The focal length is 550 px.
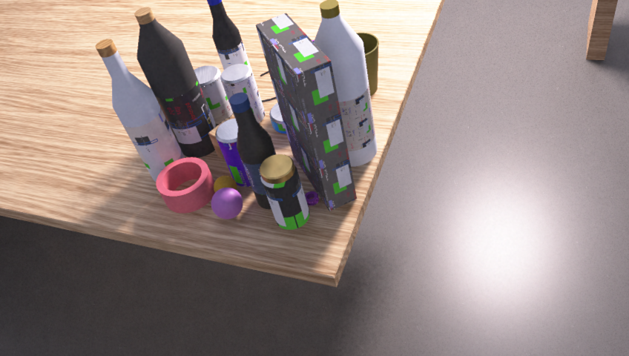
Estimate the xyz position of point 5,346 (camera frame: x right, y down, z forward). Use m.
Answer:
(-0.926, 0.506, 1.637)

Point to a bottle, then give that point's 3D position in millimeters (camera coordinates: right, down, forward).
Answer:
(348, 81), at (57, -158, 896)

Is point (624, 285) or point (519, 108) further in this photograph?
point (519, 108)

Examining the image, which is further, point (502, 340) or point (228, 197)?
point (502, 340)

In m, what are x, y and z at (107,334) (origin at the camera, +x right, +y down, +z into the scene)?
(-0.608, 0.458, 1.602)

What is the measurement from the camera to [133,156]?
1.17 meters

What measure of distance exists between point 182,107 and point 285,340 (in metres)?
0.75

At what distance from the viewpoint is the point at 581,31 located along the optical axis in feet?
7.23

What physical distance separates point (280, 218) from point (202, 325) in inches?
30.55

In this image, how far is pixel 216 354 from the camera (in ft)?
4.89

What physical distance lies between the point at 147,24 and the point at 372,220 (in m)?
0.99

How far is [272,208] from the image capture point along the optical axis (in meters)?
0.92

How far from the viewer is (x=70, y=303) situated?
5.596 feet

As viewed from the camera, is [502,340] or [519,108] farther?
[519,108]

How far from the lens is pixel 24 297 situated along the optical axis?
1757 millimetres

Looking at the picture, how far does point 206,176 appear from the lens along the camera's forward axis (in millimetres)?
1014

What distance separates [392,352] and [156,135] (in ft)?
2.69

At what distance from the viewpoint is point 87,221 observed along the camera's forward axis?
105.9cm
